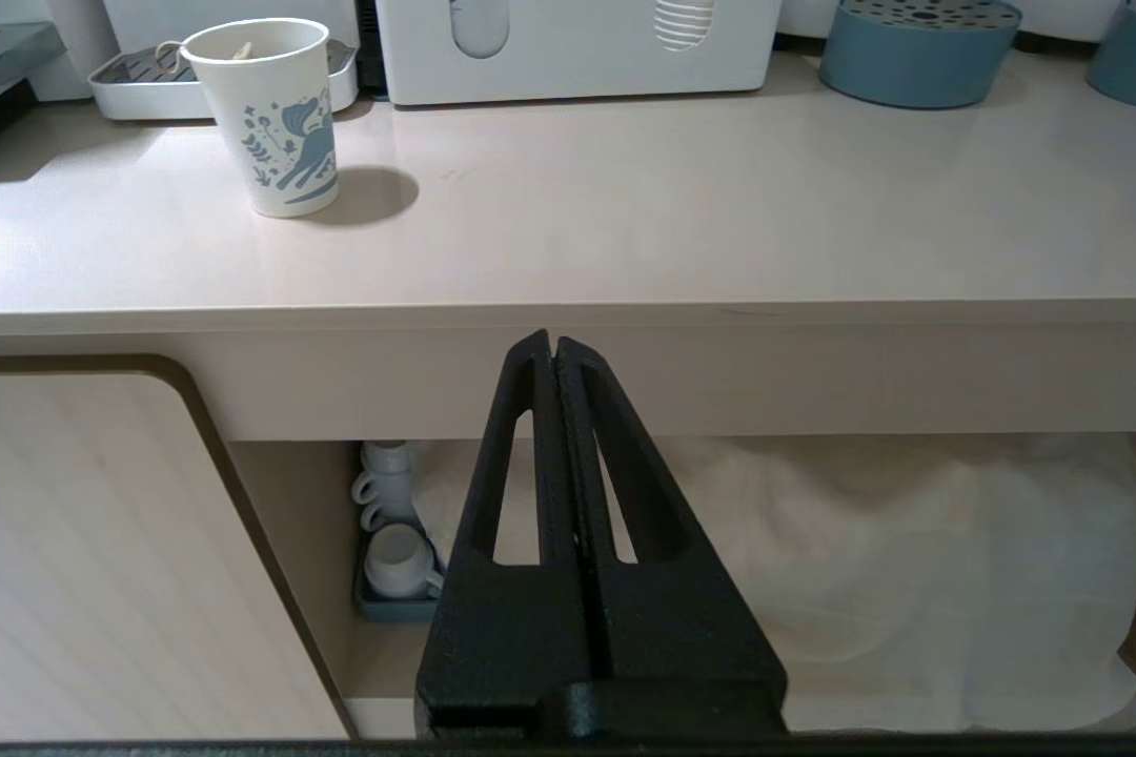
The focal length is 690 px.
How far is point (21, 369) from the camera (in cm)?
36.6
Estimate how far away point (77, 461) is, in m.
0.411
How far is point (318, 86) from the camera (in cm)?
36.1
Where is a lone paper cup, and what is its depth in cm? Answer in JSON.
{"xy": [274, 115], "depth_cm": 35.3}
